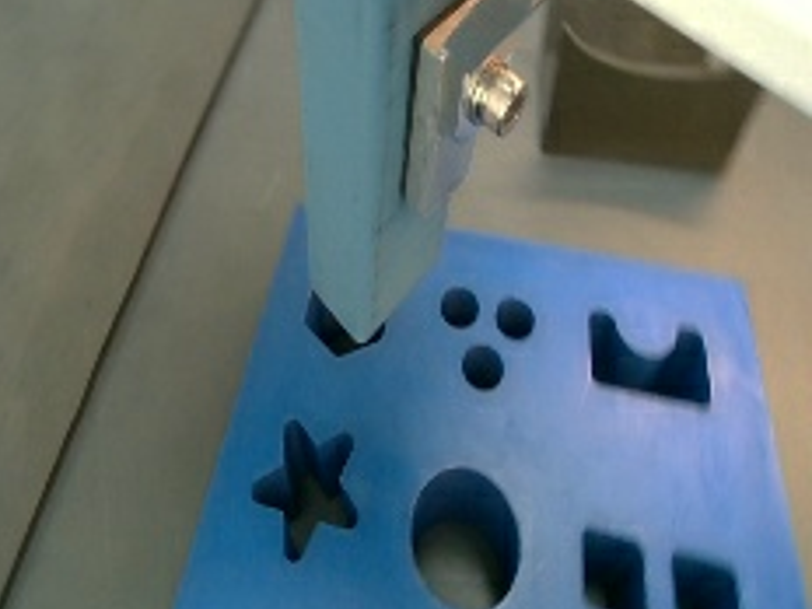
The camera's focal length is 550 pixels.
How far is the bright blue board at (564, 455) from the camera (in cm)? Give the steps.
Actual span ≈ 23.1 cm
Opposite edges: (222, 455), (775, 455)
Span in pixels = 775 - 222 = 553 px
Distance from the camera = focal length × actual span / span in pixels = 550 × 23.1 / 553 = 23.0 cm
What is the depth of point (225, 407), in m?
0.31
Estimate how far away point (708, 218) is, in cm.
34.6
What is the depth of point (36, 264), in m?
0.31
